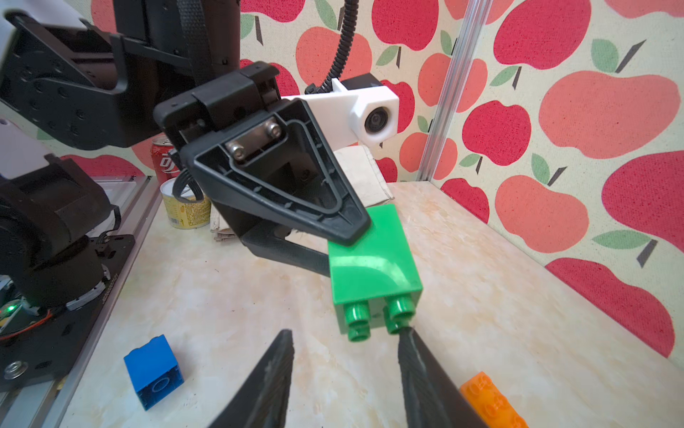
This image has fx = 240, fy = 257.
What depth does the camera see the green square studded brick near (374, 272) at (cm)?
The green square studded brick near (374, 272) sits about 9.0 cm away.
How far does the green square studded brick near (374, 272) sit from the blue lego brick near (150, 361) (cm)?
Best guess: 25.5 cm.
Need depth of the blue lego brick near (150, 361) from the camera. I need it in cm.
Close to 22.0 cm.
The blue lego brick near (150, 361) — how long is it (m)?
About 0.049 m, I think.
